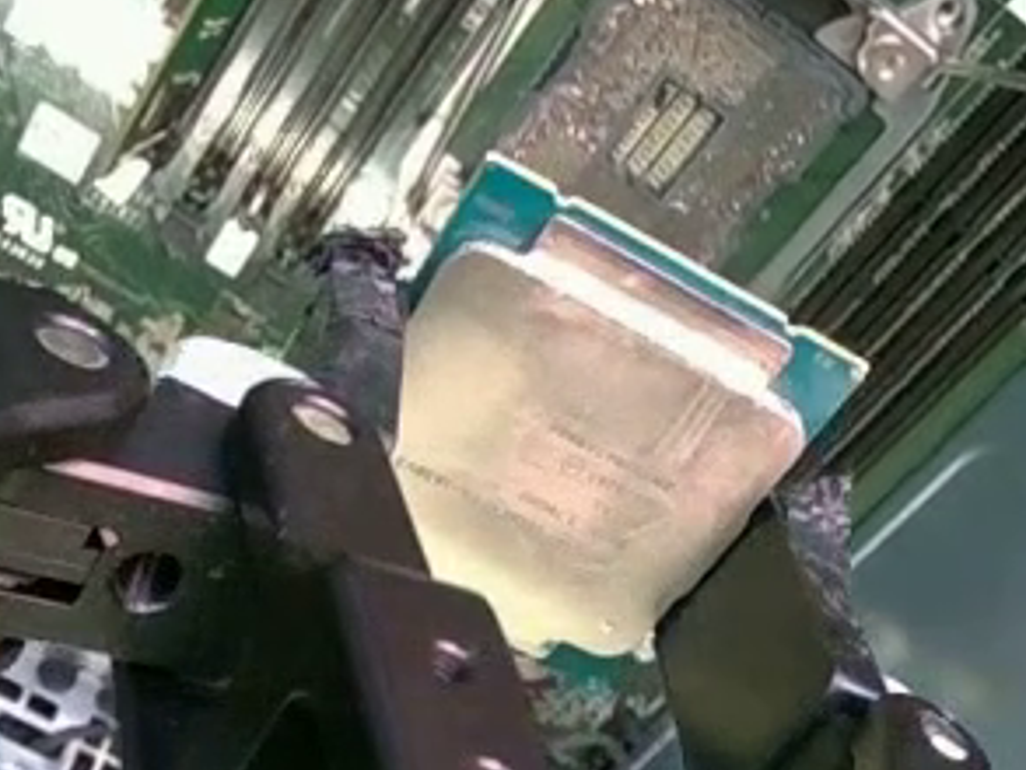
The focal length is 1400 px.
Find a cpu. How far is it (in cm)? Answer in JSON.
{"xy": [607, 397], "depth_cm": 14.0}
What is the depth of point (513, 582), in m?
0.156
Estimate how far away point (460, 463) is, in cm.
14.6
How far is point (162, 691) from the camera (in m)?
0.109
